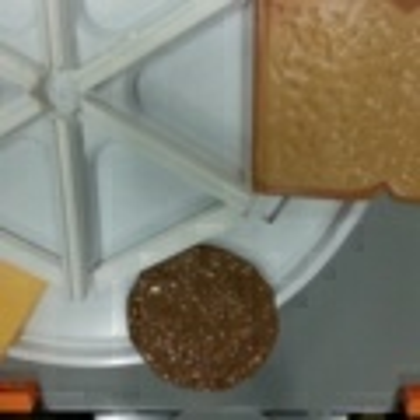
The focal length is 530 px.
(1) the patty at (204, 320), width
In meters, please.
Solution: Roughly 0.070 meters.
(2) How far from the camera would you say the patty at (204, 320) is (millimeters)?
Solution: Roughly 254 millimeters.
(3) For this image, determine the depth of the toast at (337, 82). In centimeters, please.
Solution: Roughly 20.1 centimeters.
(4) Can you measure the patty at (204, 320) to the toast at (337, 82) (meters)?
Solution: Roughly 0.124 meters.
